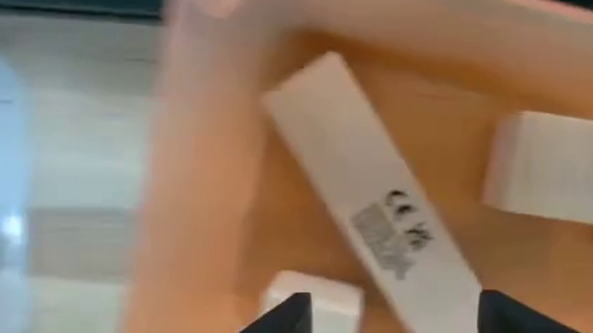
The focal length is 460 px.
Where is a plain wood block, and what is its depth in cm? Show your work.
Pixel: (551, 149)
Endpoints: (540, 216), (558, 115)
Size in pixels = sqrt((558 - 540)^2 + (216 - 115)^2) = 103 px
Physical size ≈ 3.2 cm
Depth = focal length * physical size / size in pixels = 460 * 3.2 / 103 = 14.3 cm
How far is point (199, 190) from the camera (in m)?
0.14
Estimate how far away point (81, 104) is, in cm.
16.7
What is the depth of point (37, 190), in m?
0.17
